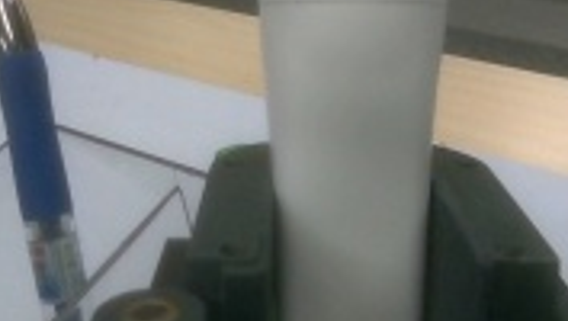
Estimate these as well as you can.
Seen from the camera, the point at [43, 168] lies further off than the upright white tube at [351, 91] by about 0.078 meters.
The depth of the point at [476, 200] is 0.086 meters.
The photo places the point at [370, 49] at a depth of 0.081 meters.
The distance from the camera to the point at [277, 306] is 0.090 meters.
Ranking the point at [223, 207] and the point at [444, 88] by depth, the farther comes out as the point at [444, 88].
The camera sees the point at [370, 130] at a depth of 0.083 meters.
The actual distance between the point at [223, 207] and the upright white tube at [351, 91] is close to 0.021 meters.
